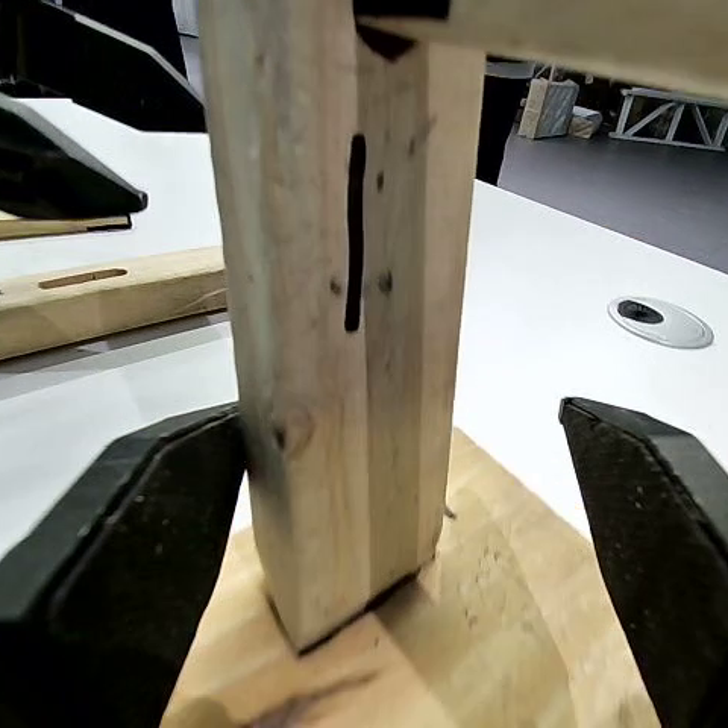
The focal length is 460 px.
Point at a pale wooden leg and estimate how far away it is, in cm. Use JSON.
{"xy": [345, 144], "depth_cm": 6.3}
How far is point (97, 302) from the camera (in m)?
0.196
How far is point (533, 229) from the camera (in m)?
0.390
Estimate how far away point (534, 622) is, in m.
0.104
